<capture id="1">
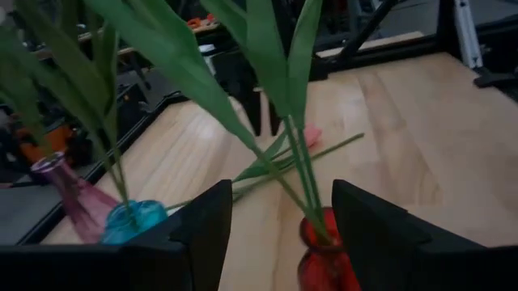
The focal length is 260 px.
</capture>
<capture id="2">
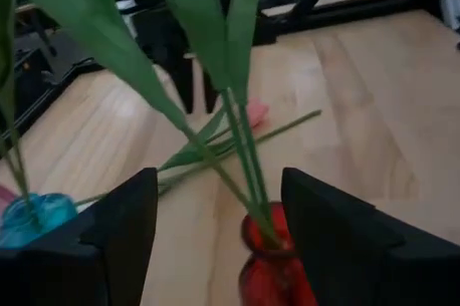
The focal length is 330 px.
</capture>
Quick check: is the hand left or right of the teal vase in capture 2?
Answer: right
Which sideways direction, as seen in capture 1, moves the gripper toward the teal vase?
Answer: left
